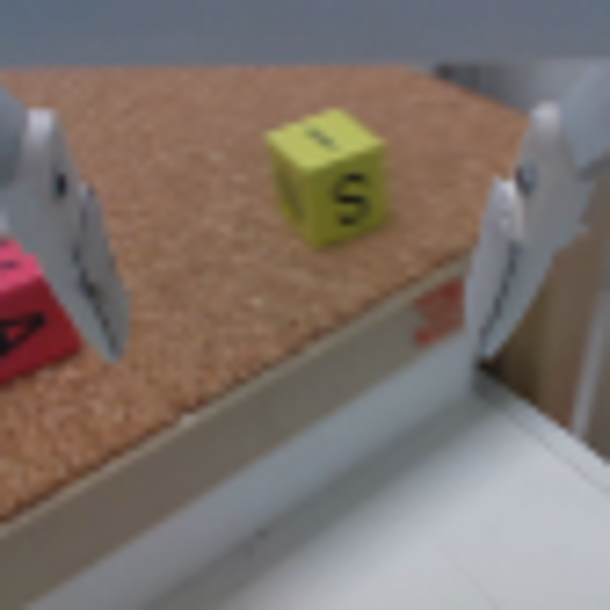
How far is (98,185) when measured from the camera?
33.7 centimetres

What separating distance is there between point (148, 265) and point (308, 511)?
127 millimetres

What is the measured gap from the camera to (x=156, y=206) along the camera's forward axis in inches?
12.65

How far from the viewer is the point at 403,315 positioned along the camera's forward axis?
28.2 centimetres

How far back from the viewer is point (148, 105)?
39.5 cm

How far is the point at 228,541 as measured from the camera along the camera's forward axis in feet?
1.034

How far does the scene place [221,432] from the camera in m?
0.251

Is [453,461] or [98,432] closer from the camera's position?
[98,432]

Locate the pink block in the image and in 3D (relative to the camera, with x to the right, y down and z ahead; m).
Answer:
[18, 308], at (-0.090, 0.001, 0.236)

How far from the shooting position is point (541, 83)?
19.67 inches

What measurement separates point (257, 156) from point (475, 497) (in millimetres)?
180

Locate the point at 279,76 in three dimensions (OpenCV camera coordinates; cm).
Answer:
(-1.8, -12.4, 41.3)

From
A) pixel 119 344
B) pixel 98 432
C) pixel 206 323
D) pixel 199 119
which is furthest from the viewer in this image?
pixel 199 119

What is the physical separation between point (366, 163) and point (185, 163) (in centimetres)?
10.4

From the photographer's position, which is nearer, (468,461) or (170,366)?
(170,366)

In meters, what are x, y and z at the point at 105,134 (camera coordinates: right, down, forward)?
(-0.100, -0.084, 0.373)

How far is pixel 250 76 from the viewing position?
415 millimetres

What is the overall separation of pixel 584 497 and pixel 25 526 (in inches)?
9.01
